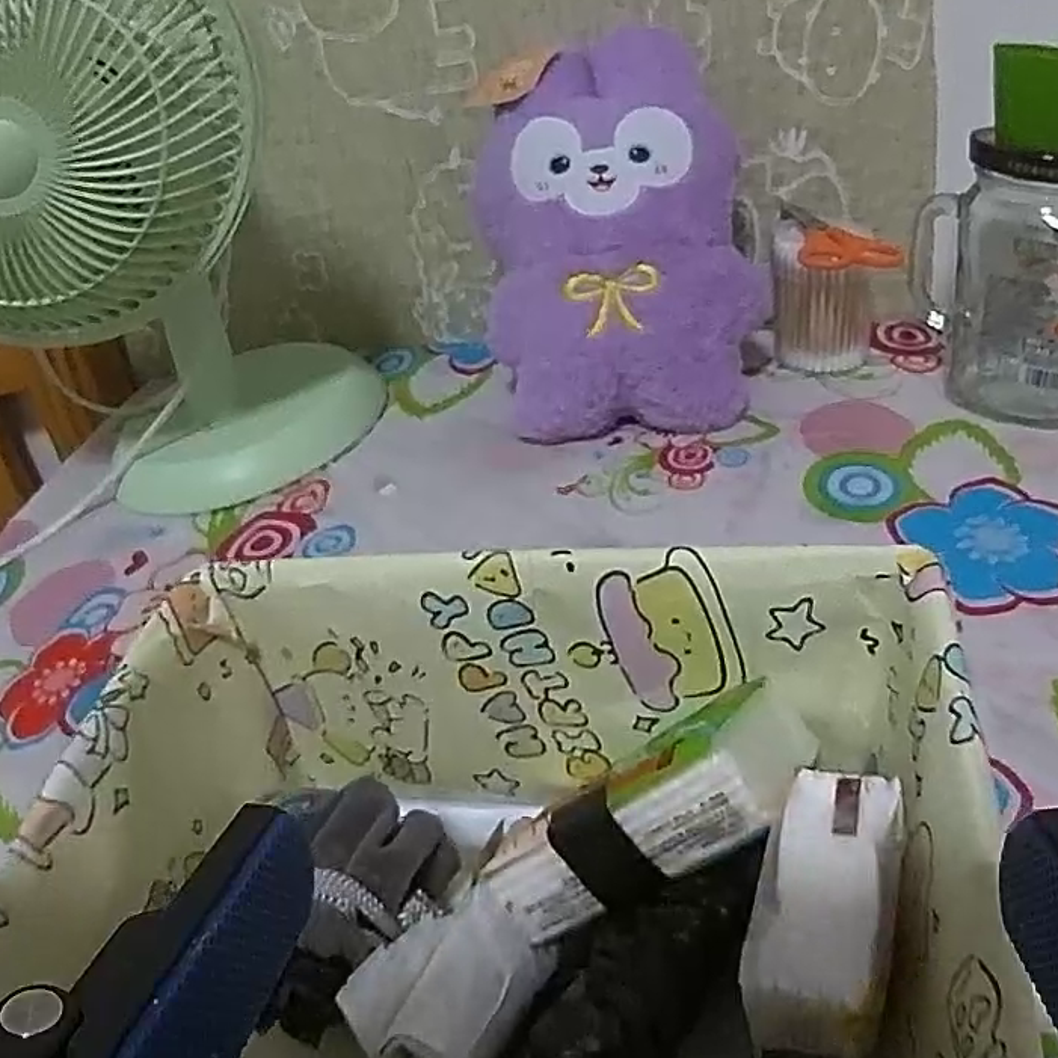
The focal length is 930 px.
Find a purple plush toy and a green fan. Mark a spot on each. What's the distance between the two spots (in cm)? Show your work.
Purple plush toy: at (605, 180), depth ≈ 42.6 cm
Green fan: at (53, 91), depth ≈ 28.3 cm
Gap in the image plane ≈ 21.9 cm
Depth gap = 42.6 - 28.3 = 14.3 cm
Straight-line distance = √(gap in the image plane² + depth gap²) = √(21.9² + 14.3²) = 26.2 cm
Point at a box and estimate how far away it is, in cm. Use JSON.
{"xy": [480, 670], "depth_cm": 23.5}
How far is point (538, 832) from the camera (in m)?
0.206
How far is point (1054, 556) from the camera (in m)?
0.359
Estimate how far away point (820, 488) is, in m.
0.411
